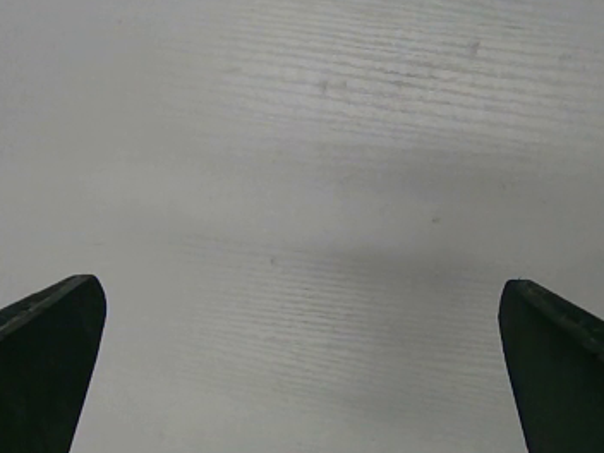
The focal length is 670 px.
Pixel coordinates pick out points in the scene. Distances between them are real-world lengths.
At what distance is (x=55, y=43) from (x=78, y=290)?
0.689 ft

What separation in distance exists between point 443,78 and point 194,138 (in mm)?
112

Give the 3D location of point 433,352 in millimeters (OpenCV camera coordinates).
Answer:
(58, 55, 294)

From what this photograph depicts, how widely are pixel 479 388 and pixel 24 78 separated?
0.251 meters

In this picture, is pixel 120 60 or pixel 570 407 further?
pixel 120 60

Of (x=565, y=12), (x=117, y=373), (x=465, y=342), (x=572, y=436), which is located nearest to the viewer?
(x=572, y=436)

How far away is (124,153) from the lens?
1.018 feet

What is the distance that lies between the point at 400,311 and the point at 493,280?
4.2cm

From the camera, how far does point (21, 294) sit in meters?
0.331

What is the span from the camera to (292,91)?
0.291 meters

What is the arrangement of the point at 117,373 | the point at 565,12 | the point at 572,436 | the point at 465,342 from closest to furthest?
1. the point at 572,436
2. the point at 565,12
3. the point at 465,342
4. the point at 117,373

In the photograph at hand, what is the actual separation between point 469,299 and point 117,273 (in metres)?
0.162

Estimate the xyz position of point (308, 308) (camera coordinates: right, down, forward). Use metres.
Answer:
(0.003, 0.036, 0.302)

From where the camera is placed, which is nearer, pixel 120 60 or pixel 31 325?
pixel 31 325

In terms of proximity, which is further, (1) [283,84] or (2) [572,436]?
(1) [283,84]

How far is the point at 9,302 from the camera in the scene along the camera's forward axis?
13.09 inches

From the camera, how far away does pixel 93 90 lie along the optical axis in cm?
30.9

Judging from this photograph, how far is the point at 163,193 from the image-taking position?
30.9cm

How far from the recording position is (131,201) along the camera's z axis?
31.3 centimetres

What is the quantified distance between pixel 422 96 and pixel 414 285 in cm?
8.1

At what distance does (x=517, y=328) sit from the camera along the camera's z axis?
135 millimetres

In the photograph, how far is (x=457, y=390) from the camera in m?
0.294

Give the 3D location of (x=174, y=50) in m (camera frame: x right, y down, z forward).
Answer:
(-0.057, -0.078, 0.299)
